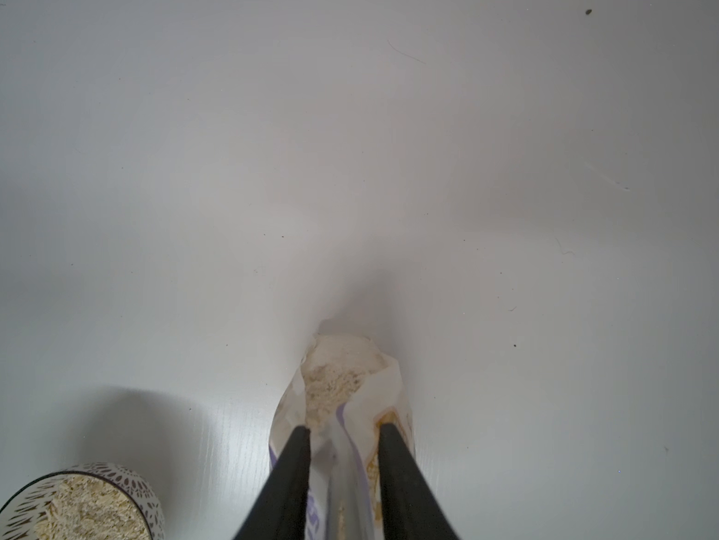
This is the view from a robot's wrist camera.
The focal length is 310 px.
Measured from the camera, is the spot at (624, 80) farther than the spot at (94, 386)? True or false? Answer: true
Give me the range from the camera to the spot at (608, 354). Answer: around 11 inches
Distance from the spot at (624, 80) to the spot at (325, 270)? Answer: around 13 inches
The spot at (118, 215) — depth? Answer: around 11 inches
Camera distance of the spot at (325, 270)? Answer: around 11 inches
